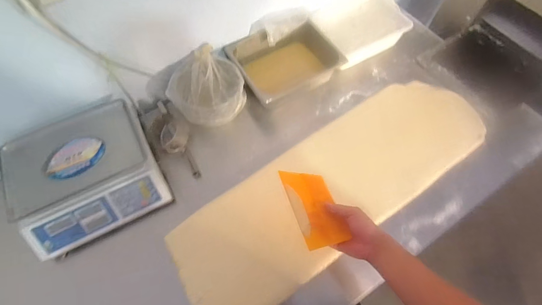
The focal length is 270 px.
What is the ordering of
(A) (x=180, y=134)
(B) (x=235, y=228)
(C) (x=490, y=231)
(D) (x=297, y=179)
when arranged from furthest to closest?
(C) (x=490, y=231) > (A) (x=180, y=134) > (B) (x=235, y=228) > (D) (x=297, y=179)

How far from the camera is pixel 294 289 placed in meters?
0.685

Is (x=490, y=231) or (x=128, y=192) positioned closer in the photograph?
(x=128, y=192)

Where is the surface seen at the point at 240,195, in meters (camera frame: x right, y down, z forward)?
(-0.085, 0.120, 0.762)

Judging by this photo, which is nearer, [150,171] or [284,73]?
[150,171]

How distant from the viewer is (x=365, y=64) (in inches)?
40.90

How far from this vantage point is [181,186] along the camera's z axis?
83.2cm

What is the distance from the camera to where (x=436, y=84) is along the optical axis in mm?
1020

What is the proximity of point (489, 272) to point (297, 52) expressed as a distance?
5.225 feet

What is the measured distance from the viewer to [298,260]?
0.714 metres

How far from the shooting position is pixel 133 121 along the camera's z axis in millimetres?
783

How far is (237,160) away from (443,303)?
0.618 metres

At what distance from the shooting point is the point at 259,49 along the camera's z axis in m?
0.975

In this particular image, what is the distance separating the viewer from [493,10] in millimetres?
1289

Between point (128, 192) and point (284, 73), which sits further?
point (284, 73)

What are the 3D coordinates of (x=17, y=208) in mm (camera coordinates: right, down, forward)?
(-674, 148, 735)

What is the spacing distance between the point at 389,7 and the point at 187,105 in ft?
2.781

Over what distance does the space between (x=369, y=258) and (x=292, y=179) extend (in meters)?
0.221

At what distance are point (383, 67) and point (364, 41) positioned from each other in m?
0.122

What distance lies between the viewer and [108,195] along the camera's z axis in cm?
72.7

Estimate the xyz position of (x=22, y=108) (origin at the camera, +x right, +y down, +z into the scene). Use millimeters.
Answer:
(-897, -157, 999)

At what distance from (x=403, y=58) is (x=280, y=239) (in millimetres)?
822

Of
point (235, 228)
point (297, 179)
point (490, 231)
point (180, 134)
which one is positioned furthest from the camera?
point (490, 231)
